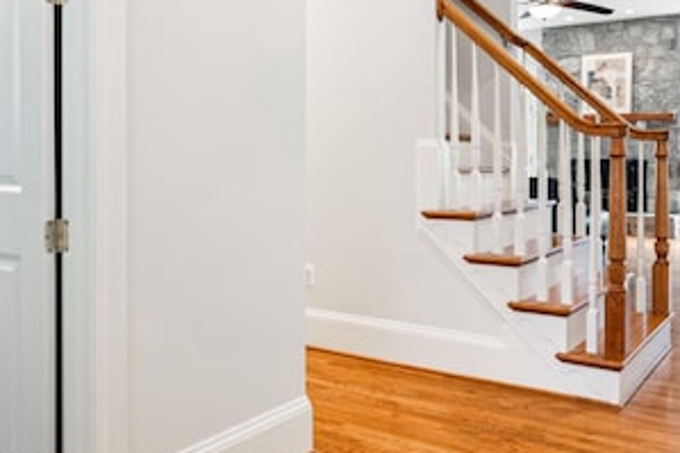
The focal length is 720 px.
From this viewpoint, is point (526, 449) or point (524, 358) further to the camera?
point (524, 358)

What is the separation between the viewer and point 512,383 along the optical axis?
134 inches

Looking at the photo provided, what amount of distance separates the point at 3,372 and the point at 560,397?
7.51 feet

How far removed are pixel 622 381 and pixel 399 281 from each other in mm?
1133

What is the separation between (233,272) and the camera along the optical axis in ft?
7.57

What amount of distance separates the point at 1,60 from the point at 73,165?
43 centimetres

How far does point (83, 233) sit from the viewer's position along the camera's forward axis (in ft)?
6.09

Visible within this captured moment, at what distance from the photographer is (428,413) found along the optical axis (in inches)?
122

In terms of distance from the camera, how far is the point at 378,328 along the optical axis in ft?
12.5

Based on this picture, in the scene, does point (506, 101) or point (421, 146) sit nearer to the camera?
point (421, 146)

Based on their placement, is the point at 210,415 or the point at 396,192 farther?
the point at 396,192

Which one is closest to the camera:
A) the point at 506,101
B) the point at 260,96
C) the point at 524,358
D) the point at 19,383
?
the point at 19,383

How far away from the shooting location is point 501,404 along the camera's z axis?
319cm

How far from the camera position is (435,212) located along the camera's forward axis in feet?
11.7

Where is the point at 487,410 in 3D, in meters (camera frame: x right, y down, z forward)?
(0.62, 0.76, 3.11)

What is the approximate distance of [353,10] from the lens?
147 inches

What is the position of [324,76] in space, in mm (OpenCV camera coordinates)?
(-87, -828, 3858)

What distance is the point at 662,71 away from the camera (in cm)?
951

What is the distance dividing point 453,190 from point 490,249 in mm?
346

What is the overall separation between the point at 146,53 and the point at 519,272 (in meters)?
2.12

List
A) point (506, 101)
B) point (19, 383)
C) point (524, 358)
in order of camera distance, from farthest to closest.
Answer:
point (506, 101) > point (524, 358) > point (19, 383)

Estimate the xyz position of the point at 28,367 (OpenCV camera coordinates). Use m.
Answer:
(-0.83, 0.37, 1.98)

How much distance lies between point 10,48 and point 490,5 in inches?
126
